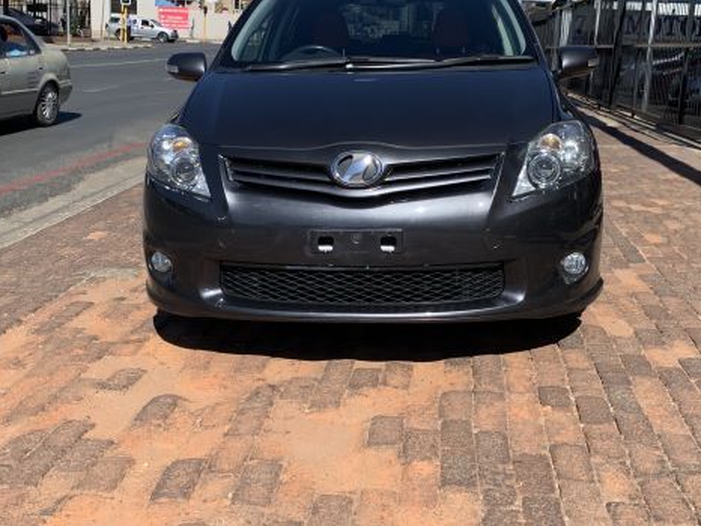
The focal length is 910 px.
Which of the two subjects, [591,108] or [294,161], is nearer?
[294,161]

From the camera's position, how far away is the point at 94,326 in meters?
4.21

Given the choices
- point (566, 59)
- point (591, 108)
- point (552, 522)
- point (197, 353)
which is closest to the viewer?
point (552, 522)

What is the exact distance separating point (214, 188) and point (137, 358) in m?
0.85

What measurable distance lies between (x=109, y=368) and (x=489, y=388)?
152 cm

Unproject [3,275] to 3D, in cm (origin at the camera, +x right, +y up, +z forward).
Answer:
(-191, -7, 506)

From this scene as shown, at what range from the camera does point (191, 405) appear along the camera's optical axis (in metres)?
3.38

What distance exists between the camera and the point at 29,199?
7298mm

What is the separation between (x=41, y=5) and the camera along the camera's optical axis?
56.0m

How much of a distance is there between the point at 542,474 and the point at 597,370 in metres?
0.93

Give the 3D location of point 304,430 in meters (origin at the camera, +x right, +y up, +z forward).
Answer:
(-0.16, -0.57, 3.16)

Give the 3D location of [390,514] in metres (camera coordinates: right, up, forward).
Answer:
(0.11, -0.72, 2.64)

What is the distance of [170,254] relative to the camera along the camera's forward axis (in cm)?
356

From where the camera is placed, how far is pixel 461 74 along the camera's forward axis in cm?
409

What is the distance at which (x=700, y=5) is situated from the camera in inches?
429

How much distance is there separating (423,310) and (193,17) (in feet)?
247

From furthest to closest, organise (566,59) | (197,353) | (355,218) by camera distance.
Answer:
(566,59) > (197,353) > (355,218)

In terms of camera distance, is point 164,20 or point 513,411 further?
point 164,20

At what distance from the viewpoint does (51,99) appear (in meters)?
12.2

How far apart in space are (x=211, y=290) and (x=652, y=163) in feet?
23.0

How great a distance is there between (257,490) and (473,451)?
720mm

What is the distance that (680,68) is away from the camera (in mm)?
11662

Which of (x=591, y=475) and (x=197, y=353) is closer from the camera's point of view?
(x=591, y=475)
